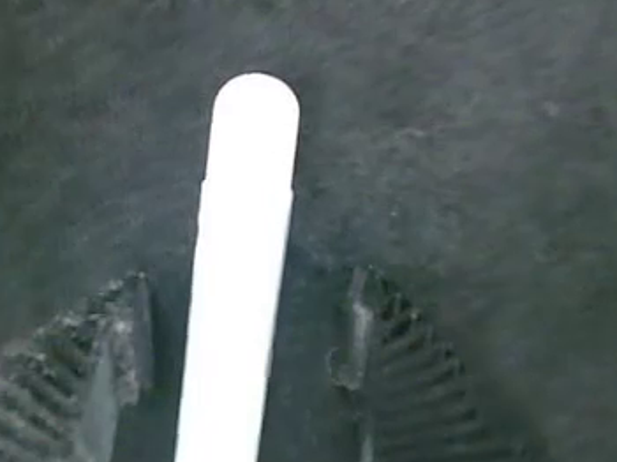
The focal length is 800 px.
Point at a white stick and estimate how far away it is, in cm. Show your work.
Pixel: (237, 297)
Edges: (185, 350), (271, 358)
Size in pixels = sqrt((271 - 185)^2 + (358 - 350)^2) = 86 px
Actual size: about 1.3 cm
Depth = focal length * actual size / size in pixels = 800 * 1.3 / 86 = 12.1 cm
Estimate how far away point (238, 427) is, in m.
0.117
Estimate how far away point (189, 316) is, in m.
0.123
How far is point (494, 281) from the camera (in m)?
0.123
